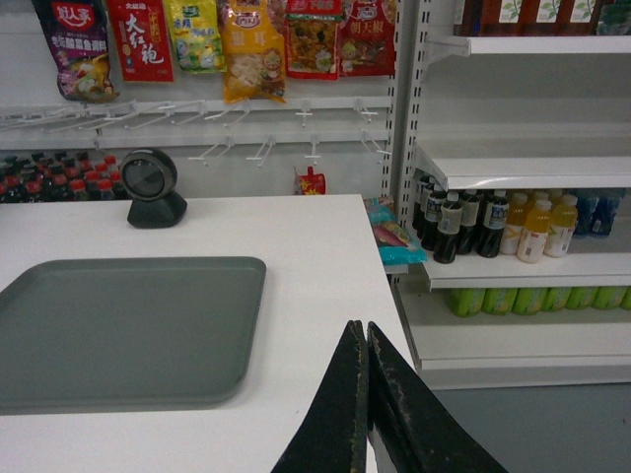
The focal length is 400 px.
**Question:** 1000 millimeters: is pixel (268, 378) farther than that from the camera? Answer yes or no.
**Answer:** no

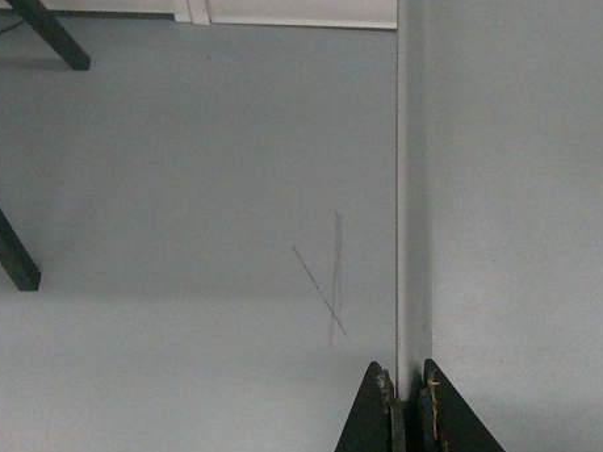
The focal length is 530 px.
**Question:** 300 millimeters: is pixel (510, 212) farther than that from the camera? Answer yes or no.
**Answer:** no

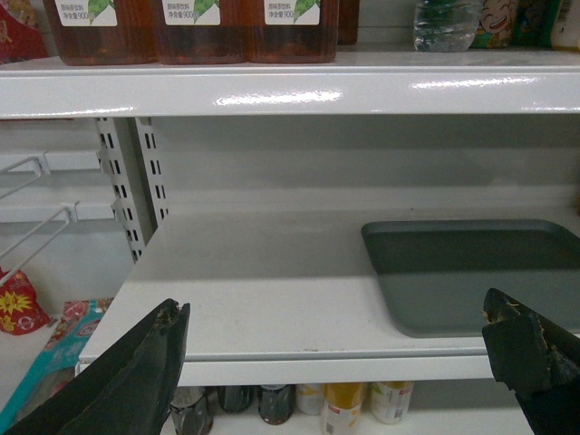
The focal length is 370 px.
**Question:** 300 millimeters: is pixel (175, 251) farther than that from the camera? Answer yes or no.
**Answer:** yes

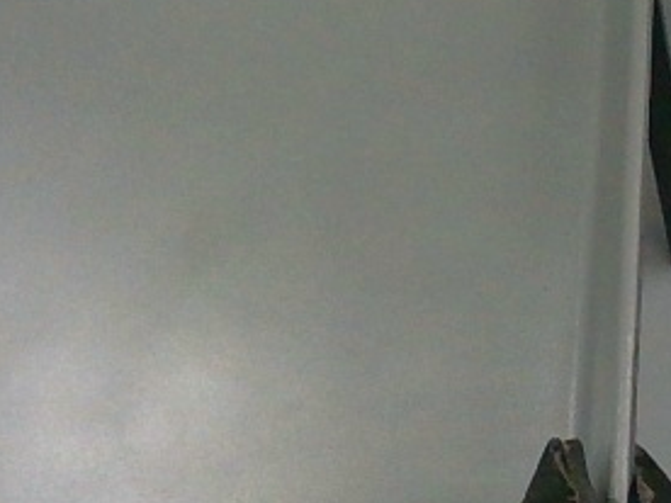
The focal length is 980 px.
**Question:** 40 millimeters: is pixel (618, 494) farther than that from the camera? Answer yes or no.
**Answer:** yes

